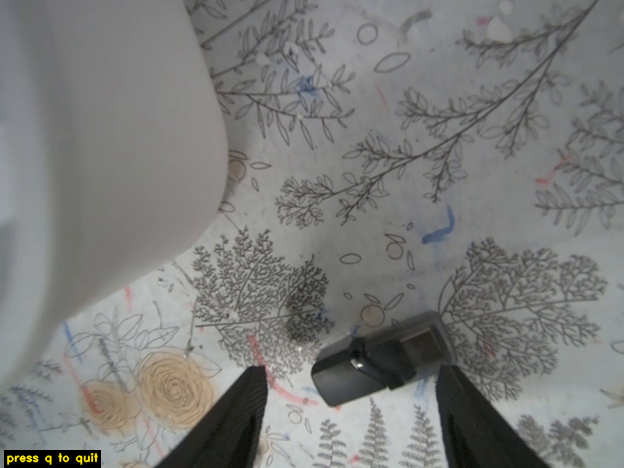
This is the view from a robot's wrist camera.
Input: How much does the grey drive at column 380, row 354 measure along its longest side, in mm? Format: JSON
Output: {"result_mm": 54}
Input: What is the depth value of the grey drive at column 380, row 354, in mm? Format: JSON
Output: {"result_mm": 98}
